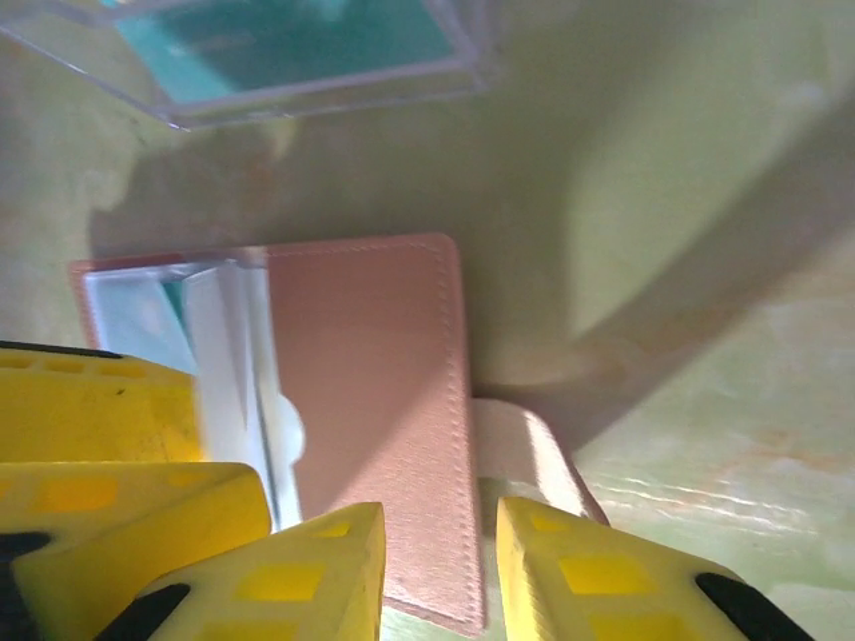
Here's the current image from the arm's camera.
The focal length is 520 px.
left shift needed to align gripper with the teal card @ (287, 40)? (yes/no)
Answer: yes
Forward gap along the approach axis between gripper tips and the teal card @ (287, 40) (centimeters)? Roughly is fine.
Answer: 8 centimeters
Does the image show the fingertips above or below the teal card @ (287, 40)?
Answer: below
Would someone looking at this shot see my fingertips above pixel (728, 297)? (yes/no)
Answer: no
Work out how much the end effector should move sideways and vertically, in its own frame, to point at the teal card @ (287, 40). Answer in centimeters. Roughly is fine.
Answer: 4 centimeters left, then 8 centimeters up
